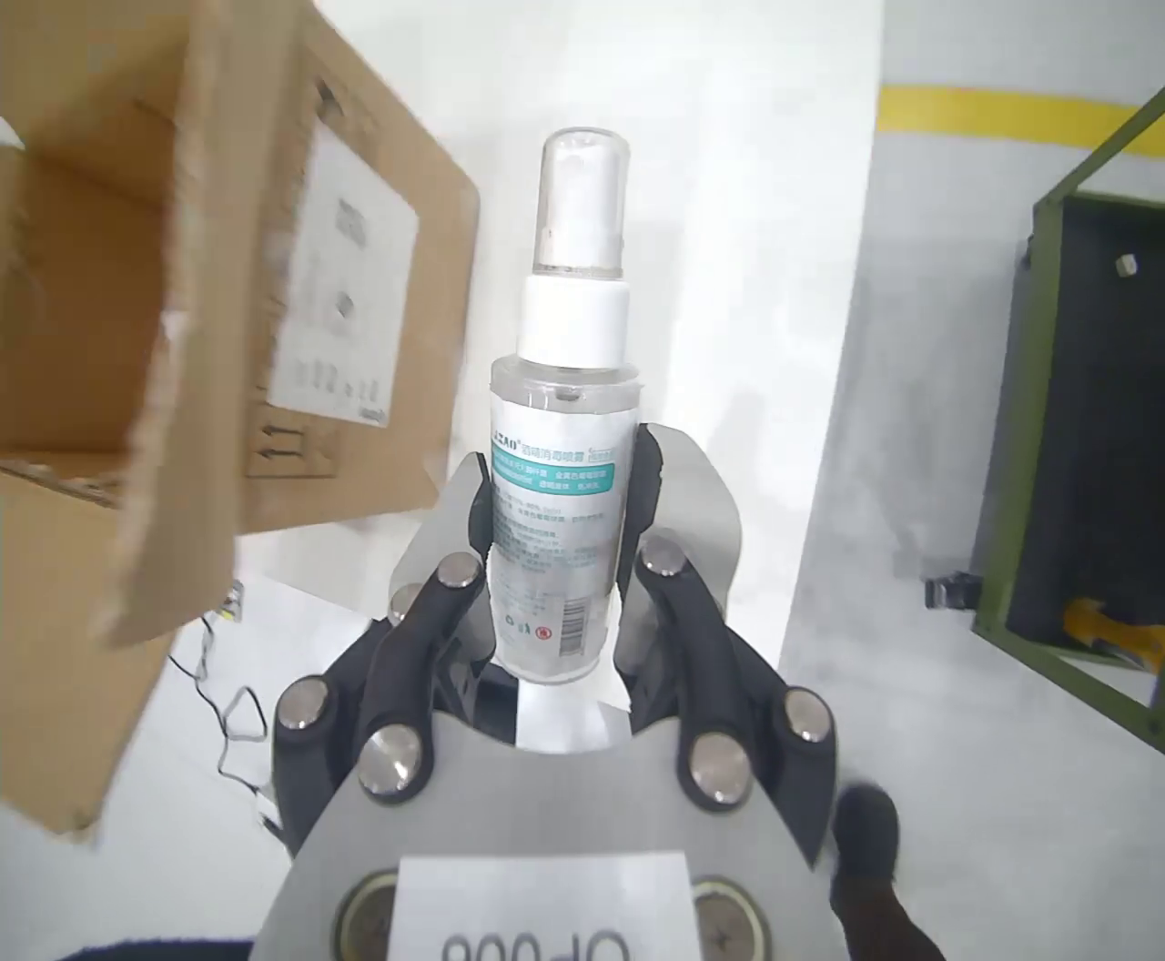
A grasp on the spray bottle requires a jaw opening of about 3.7 centimetres.
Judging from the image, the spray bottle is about 14.4 centimetres long.
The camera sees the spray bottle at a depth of 10.3 centimetres.
